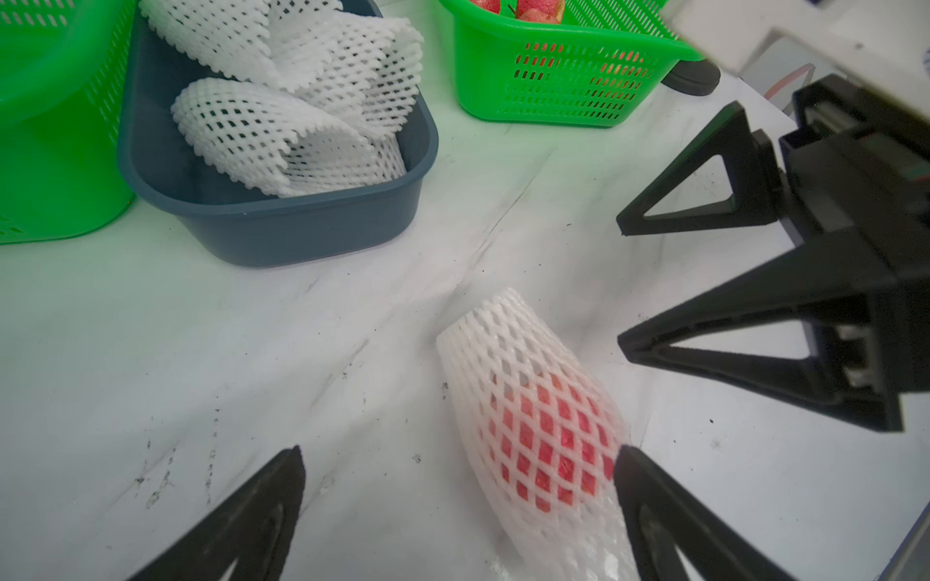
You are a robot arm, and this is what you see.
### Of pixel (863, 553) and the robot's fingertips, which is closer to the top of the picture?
The robot's fingertips.

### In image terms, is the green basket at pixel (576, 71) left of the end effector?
No.

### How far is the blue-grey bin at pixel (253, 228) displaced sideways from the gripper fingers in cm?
left 10.6

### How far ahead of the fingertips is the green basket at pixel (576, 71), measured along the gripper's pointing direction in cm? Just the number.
26.4

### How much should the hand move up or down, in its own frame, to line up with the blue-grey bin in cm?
up 3.6

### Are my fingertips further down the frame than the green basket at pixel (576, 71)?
Yes.

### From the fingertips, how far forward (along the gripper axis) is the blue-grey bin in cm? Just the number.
9.8

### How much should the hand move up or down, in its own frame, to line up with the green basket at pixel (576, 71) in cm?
up 11.3

